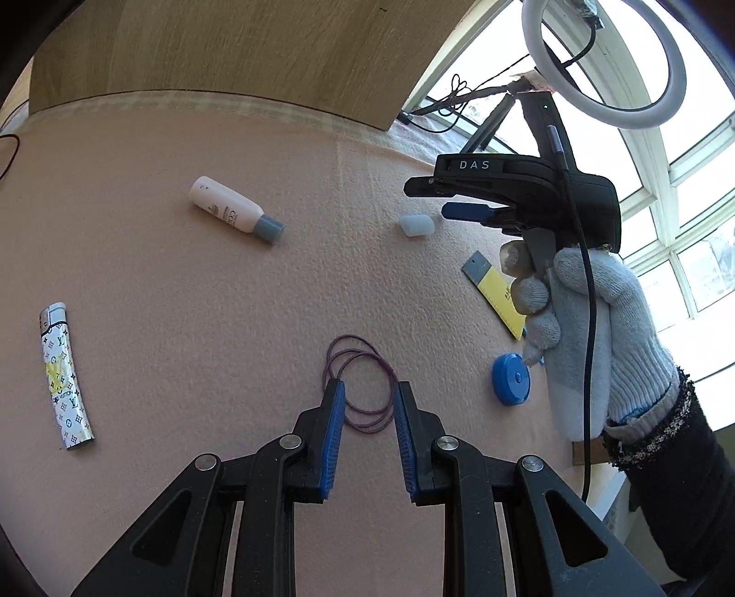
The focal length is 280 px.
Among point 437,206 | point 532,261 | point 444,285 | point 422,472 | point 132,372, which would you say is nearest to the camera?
point 422,472

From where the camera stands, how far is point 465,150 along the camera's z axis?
34.3 centimetres

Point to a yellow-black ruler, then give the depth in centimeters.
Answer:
(496, 294), 27.5 centimeters

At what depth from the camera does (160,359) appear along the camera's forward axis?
0.400 feet

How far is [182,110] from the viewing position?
0.182 m

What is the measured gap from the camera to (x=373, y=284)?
0.683ft

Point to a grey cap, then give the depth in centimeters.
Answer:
(268, 229), 16.9 centimeters

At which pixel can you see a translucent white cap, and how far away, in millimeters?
(417, 225), 243 millimeters

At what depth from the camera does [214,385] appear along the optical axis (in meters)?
0.133

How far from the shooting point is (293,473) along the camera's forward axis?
0.068 meters

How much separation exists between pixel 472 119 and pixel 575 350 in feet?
1.721

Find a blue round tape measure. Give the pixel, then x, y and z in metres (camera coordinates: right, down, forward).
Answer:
(511,379), at (0.127, 0.059, 0.225)

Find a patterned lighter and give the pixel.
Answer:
(65, 374)

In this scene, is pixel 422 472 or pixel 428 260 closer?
pixel 422 472

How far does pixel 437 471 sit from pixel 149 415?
141 mm

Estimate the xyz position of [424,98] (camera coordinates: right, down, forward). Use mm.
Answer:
(87, -340, 346)

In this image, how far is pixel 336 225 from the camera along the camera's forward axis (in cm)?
21.3

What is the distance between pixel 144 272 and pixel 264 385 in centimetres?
10.3

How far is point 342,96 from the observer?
26.1cm

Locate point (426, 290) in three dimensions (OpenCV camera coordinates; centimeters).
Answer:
(4.8, -1.9, 23.2)

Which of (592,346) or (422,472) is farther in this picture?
(592,346)

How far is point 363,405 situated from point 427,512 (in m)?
0.093

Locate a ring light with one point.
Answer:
[602,60]
